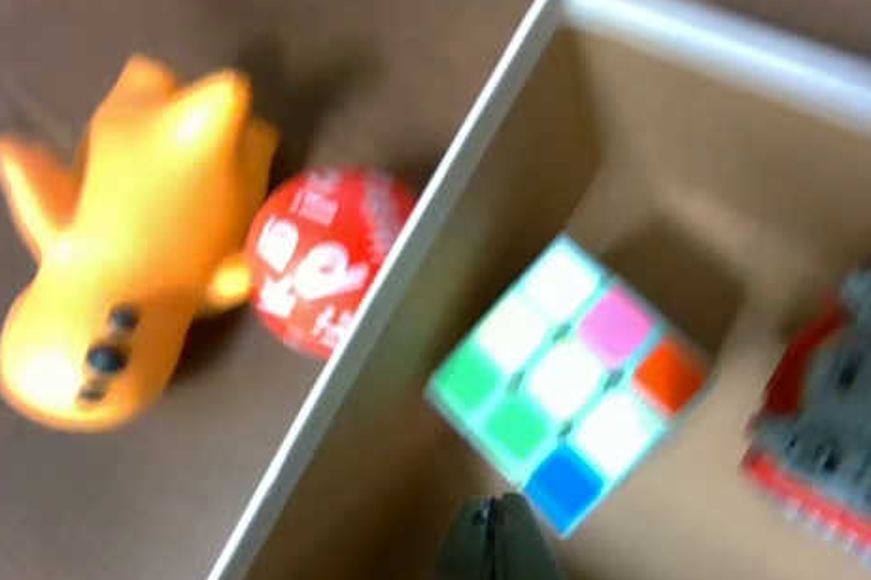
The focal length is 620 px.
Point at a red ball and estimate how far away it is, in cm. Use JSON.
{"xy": [333, 216], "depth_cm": 18.4}
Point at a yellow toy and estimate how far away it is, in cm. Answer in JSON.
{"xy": [131, 218], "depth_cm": 20.9}
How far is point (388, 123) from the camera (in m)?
0.253
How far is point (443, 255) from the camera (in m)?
0.151
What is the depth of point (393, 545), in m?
0.225
